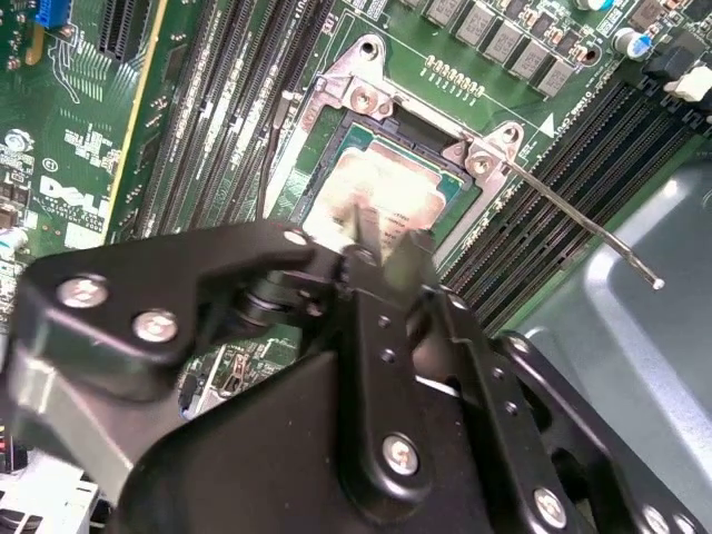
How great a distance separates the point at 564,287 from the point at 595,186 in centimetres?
4.8

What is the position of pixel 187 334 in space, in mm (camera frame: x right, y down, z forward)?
(-26, 11, 69)

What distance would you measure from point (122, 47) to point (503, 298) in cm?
16.7

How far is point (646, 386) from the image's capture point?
0.466 ft

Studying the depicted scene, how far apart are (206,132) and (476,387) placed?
0.118 metres

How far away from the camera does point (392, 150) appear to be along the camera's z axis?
0.147 meters

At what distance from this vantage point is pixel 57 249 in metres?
0.179

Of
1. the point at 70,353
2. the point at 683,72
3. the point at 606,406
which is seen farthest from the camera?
the point at 606,406

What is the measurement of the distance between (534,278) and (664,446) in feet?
0.249

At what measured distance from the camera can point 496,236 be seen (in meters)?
0.172

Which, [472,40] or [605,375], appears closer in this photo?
[472,40]

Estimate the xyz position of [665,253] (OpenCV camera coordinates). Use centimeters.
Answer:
(11.3, -0.4, 15.8)

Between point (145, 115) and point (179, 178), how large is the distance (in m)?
0.038

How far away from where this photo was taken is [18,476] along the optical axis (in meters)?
0.222

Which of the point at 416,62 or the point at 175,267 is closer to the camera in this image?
the point at 175,267

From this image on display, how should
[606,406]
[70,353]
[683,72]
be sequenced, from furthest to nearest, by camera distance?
[606,406], [683,72], [70,353]

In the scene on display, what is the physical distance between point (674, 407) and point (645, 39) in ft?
0.361

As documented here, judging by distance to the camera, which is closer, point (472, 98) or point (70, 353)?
point (70, 353)

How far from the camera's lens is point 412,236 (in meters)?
0.153

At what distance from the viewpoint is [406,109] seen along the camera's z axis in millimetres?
141

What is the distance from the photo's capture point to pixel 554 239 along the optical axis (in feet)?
0.572

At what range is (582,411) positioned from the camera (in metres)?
0.103

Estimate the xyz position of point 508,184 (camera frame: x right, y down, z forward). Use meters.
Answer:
(0.057, -0.030, 0.162)
